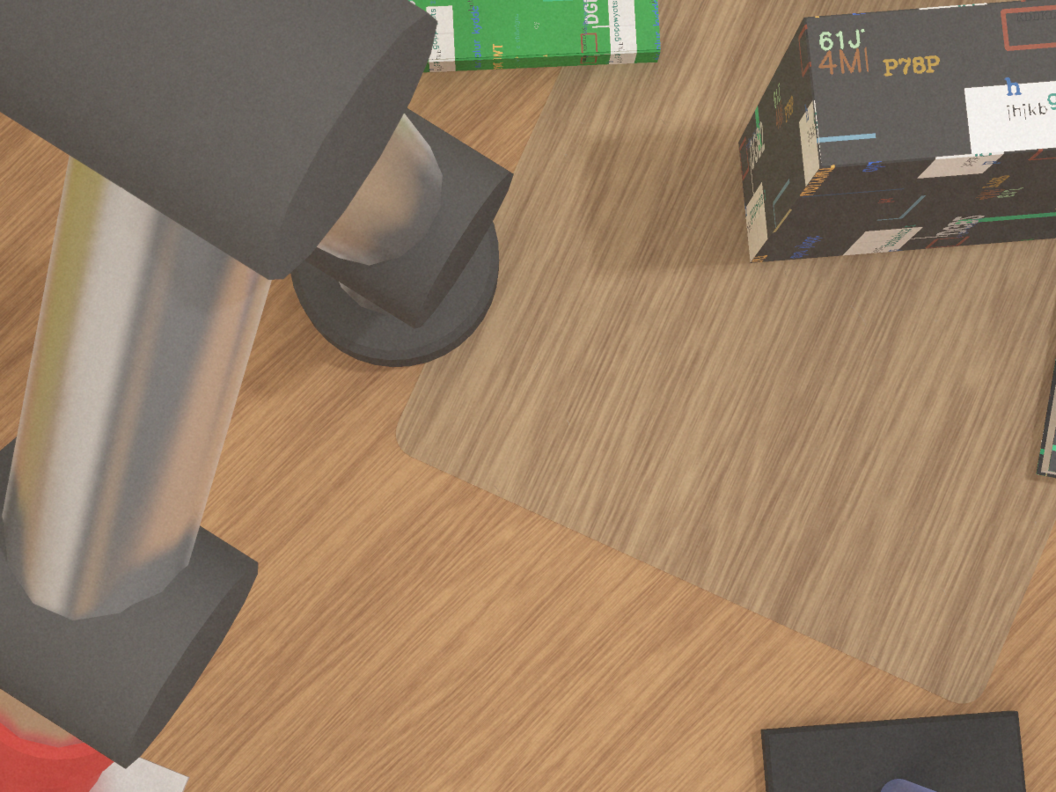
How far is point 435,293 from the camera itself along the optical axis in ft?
2.69

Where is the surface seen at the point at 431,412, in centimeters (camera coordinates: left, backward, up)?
(4.7, -98.3, -0.8)

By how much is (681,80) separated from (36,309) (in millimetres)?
341

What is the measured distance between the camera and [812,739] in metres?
0.95

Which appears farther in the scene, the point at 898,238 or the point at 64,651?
the point at 898,238

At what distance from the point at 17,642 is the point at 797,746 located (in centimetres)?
45.9

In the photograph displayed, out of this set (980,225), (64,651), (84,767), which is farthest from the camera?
(980,225)

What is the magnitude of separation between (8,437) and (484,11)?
314mm

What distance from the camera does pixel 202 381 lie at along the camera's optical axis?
0.54m

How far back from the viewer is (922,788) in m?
0.90

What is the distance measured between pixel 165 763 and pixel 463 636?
0.511 ft

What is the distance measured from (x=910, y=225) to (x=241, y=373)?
1.507ft

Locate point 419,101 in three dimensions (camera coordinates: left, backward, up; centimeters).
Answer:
(5.5, -100.1, 14.8)

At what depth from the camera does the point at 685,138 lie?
1001 millimetres

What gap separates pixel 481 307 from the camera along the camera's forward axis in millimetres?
956

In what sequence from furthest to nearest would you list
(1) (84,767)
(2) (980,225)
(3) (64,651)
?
(2) (980,225), (1) (84,767), (3) (64,651)

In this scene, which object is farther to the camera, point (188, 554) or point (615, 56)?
point (615, 56)

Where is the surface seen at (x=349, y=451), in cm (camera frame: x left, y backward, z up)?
(8.8, -98.0, -2.7)

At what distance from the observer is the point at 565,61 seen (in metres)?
0.99

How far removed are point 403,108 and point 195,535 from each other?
0.16 m

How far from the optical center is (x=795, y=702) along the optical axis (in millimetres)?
971

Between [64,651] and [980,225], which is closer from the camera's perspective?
[64,651]

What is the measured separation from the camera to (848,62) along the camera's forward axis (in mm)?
791
